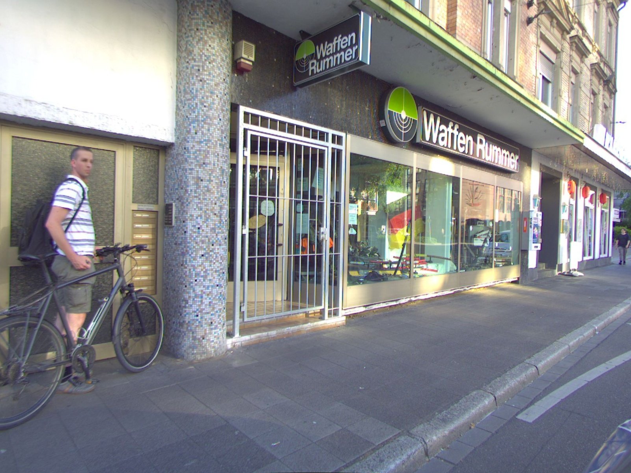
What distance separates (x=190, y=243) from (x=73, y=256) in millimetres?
1090

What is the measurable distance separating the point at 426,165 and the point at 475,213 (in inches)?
164

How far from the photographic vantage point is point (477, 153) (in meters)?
8.04

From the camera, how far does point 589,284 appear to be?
415 inches

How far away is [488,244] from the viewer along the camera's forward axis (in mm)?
10154

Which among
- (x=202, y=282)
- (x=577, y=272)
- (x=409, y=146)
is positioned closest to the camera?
(x=202, y=282)

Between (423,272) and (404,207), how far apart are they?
1455 mm

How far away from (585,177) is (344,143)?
13721 millimetres

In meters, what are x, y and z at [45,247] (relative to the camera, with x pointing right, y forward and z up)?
(-2.20, 3.20, -0.09)

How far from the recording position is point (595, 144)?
10.8 m

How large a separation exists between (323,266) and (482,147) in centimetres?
444

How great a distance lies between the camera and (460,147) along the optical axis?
7.58 meters

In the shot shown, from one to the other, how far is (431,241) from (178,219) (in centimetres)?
585

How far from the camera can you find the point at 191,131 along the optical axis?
4.01 m

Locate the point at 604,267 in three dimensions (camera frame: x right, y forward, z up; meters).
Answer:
(11.48, 15.50, -1.19)

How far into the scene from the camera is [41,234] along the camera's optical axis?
10.4 ft

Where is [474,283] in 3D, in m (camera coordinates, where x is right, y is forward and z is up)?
(3.50, 8.61, -0.99)

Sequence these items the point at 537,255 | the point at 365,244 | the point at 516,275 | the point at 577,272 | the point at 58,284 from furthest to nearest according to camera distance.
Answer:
1. the point at 577,272
2. the point at 537,255
3. the point at 516,275
4. the point at 365,244
5. the point at 58,284

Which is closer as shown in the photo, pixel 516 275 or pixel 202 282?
pixel 202 282

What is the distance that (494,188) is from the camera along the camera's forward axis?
37.4ft

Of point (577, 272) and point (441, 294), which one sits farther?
point (577, 272)

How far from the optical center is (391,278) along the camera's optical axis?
257 inches

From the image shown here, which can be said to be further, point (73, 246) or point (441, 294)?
point (441, 294)
